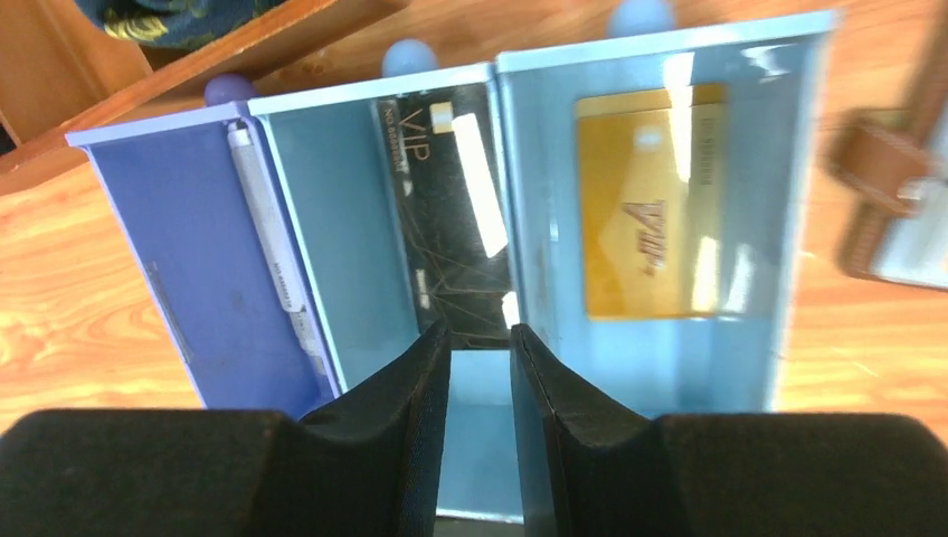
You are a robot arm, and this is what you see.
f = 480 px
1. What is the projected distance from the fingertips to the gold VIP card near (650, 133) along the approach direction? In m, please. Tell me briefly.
About 0.076 m.
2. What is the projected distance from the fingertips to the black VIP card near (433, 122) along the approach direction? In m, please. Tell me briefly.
About 0.083 m.
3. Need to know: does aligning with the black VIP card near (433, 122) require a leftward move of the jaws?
yes
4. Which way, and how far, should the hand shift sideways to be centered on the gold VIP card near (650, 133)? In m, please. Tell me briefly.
It comes to 0.062 m right.
